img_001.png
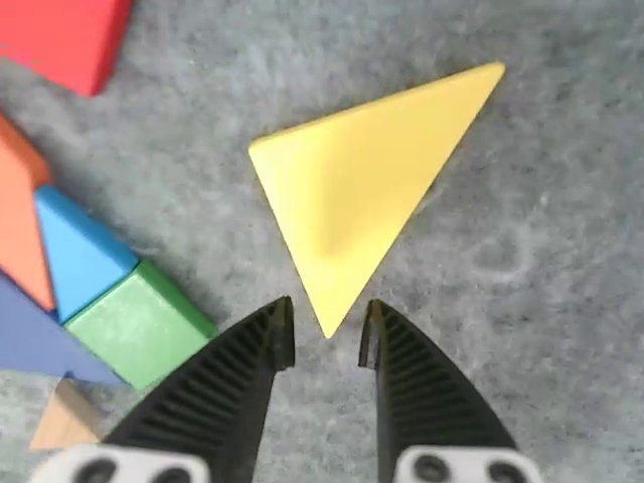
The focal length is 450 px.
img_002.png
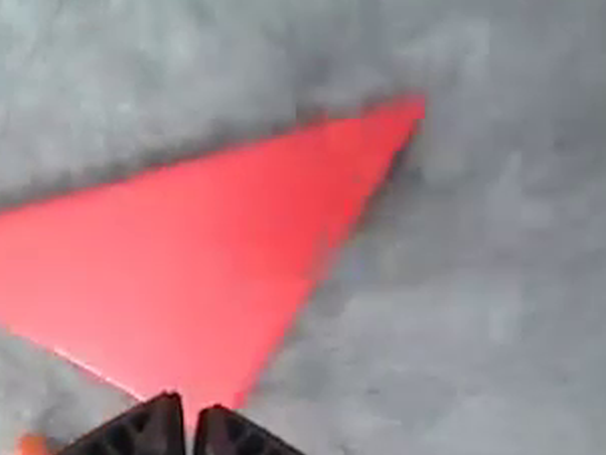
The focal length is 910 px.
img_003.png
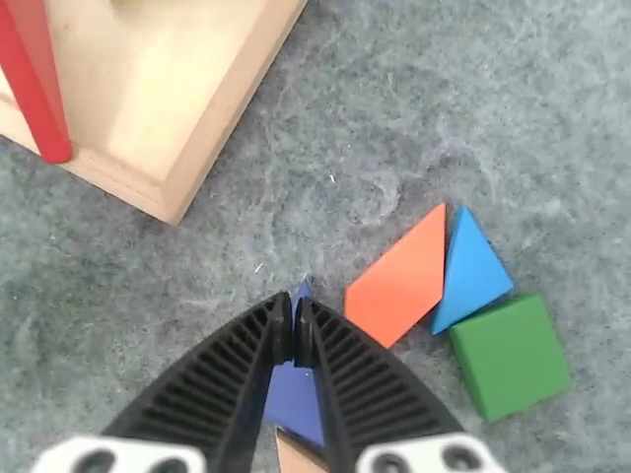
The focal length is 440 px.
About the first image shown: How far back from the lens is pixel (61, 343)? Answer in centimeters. 15.4
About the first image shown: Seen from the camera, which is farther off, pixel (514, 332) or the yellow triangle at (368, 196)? pixel (514, 332)
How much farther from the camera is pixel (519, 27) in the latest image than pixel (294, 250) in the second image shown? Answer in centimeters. 2.7
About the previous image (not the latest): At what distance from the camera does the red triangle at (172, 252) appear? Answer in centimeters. 14.9
